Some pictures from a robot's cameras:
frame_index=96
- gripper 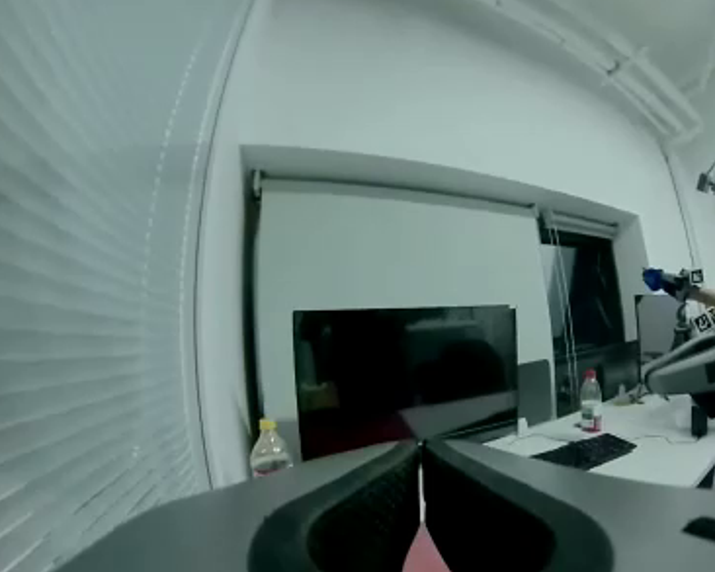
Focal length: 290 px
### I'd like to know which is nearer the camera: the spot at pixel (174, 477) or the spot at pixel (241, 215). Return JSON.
{"answer": "spot at pixel (174, 477)"}

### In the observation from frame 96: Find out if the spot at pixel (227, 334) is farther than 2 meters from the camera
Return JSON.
{"answer": false}

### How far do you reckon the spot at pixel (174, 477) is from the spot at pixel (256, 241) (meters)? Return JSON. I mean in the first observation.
{"answer_m": 0.706}

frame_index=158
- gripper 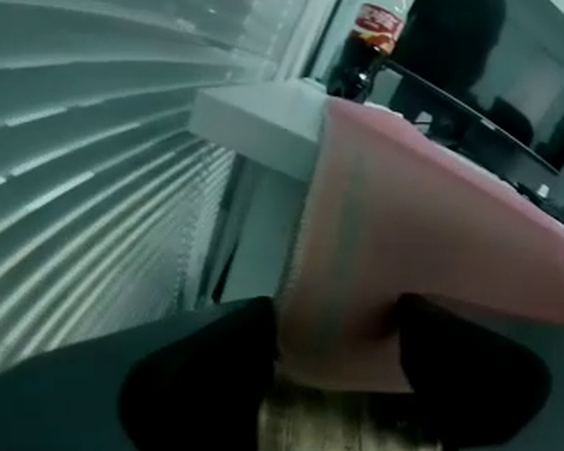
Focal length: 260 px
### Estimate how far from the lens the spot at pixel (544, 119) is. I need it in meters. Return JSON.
{"answer_m": 0.395}

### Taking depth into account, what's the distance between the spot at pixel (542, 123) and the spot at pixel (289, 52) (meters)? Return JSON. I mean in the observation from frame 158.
{"answer_m": 0.635}

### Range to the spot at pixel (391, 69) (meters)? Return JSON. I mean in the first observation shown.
{"answer_m": 0.995}

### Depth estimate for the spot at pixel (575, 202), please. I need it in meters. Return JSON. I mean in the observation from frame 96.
{"answer_m": 1.151}

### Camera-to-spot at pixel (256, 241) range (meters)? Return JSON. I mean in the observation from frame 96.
{"answer_m": 0.941}

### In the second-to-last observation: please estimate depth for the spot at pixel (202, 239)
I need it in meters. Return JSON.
{"answer_m": 0.584}

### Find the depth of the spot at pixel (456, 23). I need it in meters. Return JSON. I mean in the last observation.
{"answer_m": 0.351}

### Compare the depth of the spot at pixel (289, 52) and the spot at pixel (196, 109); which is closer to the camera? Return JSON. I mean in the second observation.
{"answer": "spot at pixel (196, 109)"}

